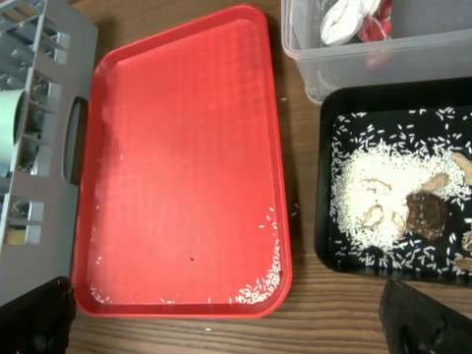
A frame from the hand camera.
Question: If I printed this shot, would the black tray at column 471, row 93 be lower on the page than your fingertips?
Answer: No.

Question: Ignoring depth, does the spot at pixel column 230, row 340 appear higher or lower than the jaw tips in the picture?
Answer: Lower.

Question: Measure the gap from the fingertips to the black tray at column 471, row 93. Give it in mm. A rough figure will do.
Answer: 333 mm.

